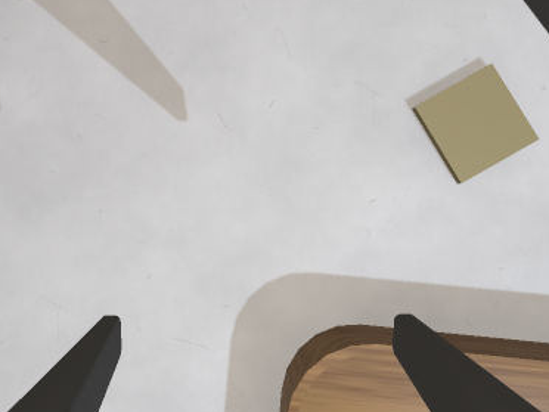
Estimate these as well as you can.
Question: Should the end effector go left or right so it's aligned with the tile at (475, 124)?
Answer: right

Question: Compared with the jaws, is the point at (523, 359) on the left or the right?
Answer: right

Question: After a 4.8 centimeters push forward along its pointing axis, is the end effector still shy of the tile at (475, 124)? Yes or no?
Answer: Yes.

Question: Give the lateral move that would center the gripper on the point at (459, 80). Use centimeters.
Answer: right: 11.4

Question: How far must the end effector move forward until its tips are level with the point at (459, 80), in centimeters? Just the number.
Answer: 10.9

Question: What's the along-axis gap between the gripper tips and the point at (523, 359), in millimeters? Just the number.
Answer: 50

